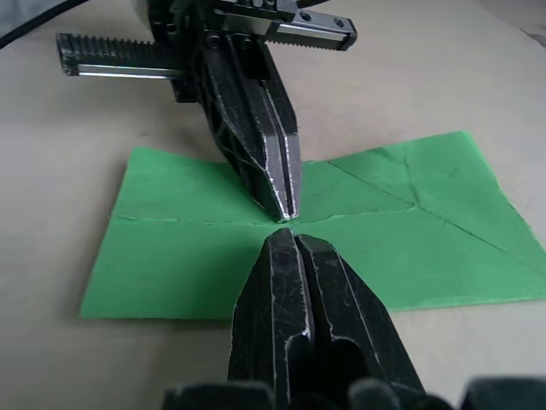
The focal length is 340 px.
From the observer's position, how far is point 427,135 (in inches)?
6.31

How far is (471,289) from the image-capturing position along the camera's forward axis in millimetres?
105

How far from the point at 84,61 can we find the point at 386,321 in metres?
0.132

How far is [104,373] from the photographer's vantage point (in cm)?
8.3

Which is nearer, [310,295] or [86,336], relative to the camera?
[310,295]

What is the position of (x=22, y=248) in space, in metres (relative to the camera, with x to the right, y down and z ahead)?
(-0.079, 0.015, 0.104)

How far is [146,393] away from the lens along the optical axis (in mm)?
81

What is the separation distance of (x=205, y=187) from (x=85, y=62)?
0.063 meters

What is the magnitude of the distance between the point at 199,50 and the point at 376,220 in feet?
0.300

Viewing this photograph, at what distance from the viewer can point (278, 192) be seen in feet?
0.377

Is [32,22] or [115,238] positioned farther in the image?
[32,22]

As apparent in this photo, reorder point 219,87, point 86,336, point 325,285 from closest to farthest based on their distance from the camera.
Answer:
point 325,285, point 86,336, point 219,87

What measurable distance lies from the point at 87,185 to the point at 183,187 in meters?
0.036

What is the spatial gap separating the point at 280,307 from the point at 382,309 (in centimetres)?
2.1

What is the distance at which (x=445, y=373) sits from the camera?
0.089m

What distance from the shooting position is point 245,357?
5.8cm

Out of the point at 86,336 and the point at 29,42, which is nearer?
the point at 86,336

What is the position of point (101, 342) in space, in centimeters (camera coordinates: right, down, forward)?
(-4.6, 3.7, 8.8)

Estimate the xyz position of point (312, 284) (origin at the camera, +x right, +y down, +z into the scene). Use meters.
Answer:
(0.008, 0.017, 0.068)

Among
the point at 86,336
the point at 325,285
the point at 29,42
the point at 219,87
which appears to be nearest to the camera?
the point at 325,285

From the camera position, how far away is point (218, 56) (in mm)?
123

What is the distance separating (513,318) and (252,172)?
0.094 m

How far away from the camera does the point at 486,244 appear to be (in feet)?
0.380
